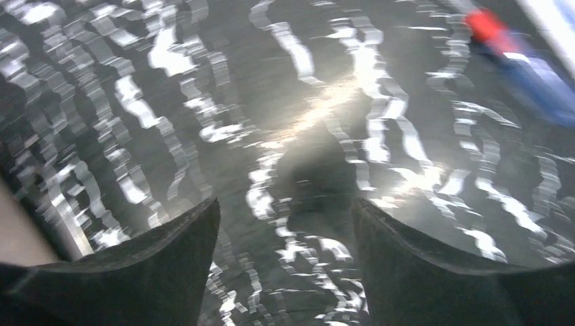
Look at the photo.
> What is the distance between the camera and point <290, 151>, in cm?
24.8 centimeters
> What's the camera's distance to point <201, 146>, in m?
0.262 meters
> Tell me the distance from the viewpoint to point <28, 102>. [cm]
29.0 centimeters
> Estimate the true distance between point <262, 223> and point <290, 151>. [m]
0.069 meters
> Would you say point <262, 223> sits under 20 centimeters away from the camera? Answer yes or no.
No
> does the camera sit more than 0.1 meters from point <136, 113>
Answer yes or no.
Yes
